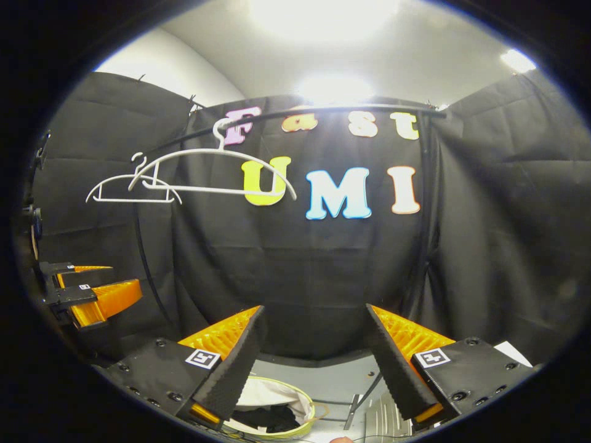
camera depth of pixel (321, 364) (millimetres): 983
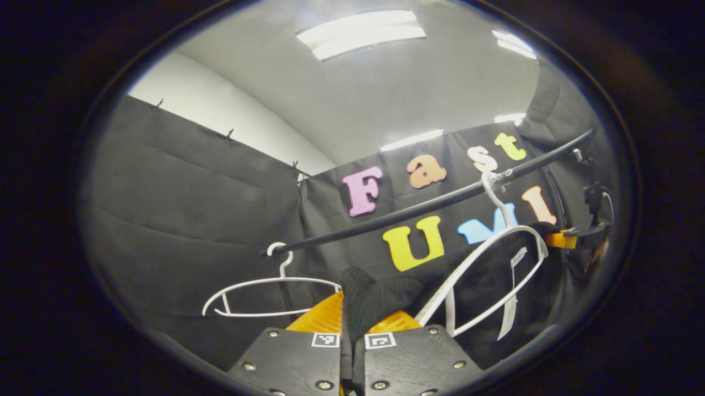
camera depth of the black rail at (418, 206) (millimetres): 249
